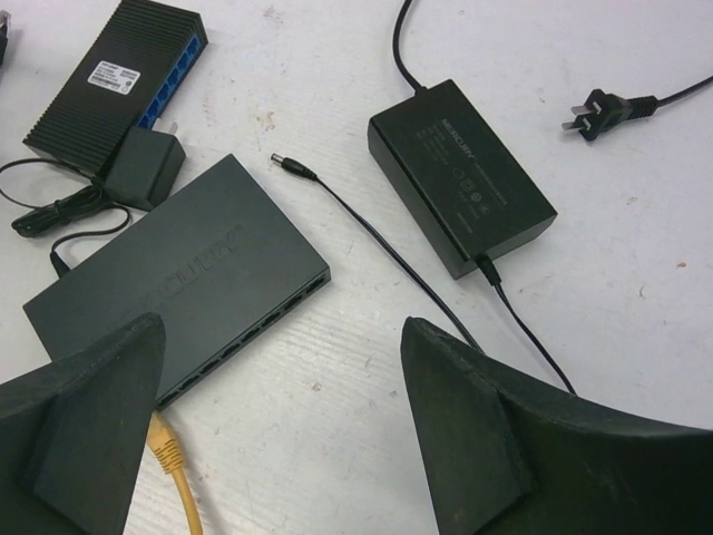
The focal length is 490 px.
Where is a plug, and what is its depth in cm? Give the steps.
Pixel: (608, 110)
Endpoints: (599, 89), (615, 126)
Size in pixels = √((615 − 599)² + (126 − 89)²) = 40 px
Physical size ≈ 2.5 cm
Distance from the camera = focal length × physical size / size in pixels = 490 × 2.5 / 40 = 30.6 cm
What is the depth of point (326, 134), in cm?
33.2
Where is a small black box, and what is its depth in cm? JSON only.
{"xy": [214, 264], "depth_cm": 28.2}
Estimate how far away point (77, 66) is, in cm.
34.9
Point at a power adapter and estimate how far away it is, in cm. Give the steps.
Pixel: (480, 208)
Endpoints: (407, 208), (503, 145)
Size in pixels = √((503 − 407)² + (208 − 145)²) = 115 px
Physical size ≈ 6.3 cm
Distance from the camera = focal length × physical size / size in pixels = 490 × 6.3 / 115 = 26.8 cm
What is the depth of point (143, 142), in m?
0.32
